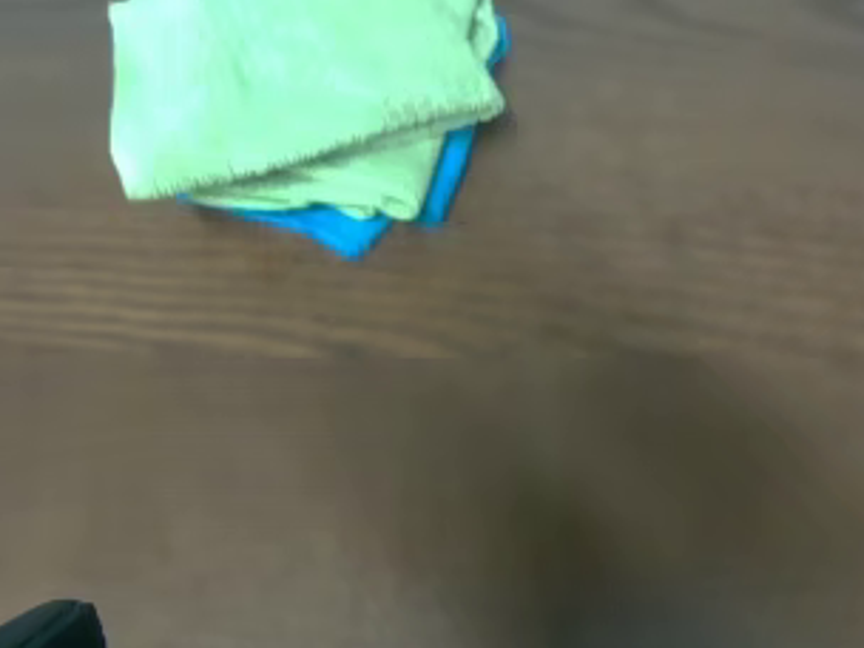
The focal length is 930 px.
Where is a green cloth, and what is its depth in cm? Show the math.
Pixel: (305, 41)
Opposite edges: (116, 38), (485, 59)
Span in the image = sqrt((485 - 116)**2 + (59 - 38)**2) = 370 px
Real span ~ 16.5 cm
Depth = focal length * real span / span in the image = 930 * 16.5 / 370 = 41.5 cm
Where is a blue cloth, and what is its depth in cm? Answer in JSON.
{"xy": [351, 234], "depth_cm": 43.1}
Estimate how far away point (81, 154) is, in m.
0.474
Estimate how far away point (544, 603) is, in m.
0.354
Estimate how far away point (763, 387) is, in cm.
40.4
